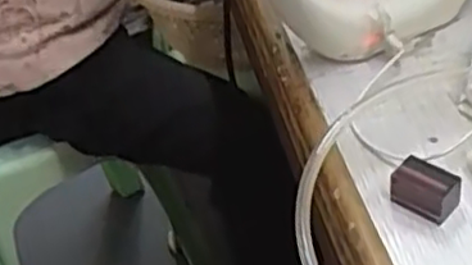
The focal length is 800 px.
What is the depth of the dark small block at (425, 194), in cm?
49.7
